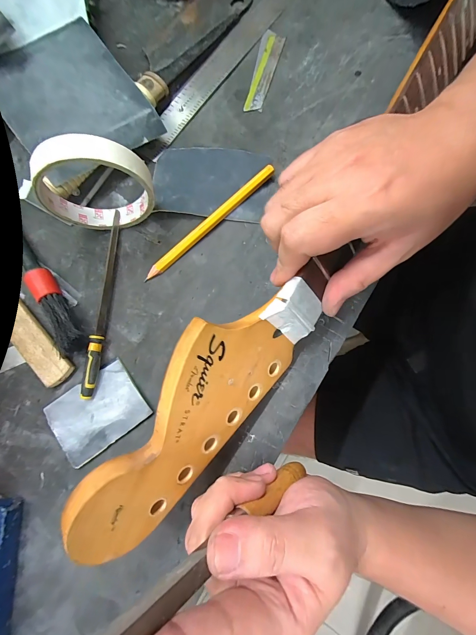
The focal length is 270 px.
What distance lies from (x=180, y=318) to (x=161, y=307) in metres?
0.02

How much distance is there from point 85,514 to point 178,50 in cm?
40.9

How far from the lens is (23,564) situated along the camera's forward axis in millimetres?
206

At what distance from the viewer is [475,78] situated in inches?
7.33

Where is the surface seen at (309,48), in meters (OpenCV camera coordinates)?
(0.076, -0.287, 0.291)

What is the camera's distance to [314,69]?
28.7cm

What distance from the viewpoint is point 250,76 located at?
28.5 cm

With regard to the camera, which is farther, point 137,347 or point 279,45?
point 279,45

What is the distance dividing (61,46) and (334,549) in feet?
1.49

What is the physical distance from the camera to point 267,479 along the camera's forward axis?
0.633 ft

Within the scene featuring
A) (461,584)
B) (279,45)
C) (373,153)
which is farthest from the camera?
(279,45)

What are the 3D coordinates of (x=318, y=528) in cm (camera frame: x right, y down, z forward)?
(4.5, 11.7, 15.2)

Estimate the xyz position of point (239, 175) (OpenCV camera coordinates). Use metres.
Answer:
(0.002, -0.135, 0.259)

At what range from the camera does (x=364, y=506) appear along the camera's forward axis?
0.22 meters

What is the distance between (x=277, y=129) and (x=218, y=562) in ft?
1.11

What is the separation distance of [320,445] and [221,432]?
0.31 metres

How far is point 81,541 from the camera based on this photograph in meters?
0.14

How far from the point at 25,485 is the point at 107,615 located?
0.11 meters

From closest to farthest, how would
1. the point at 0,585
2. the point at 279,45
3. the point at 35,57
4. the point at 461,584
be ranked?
the point at 0,585, the point at 461,584, the point at 35,57, the point at 279,45

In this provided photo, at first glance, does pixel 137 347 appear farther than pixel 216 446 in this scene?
Yes

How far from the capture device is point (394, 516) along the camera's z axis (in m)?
0.23

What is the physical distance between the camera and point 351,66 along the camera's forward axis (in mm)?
286

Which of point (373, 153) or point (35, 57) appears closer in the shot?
point (373, 153)
